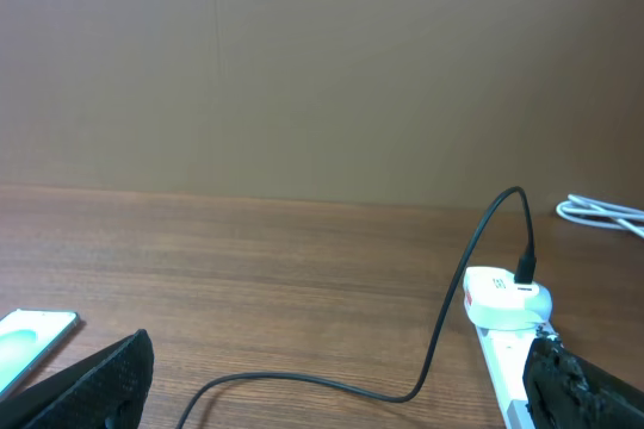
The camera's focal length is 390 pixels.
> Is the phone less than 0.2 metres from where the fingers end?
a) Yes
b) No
b
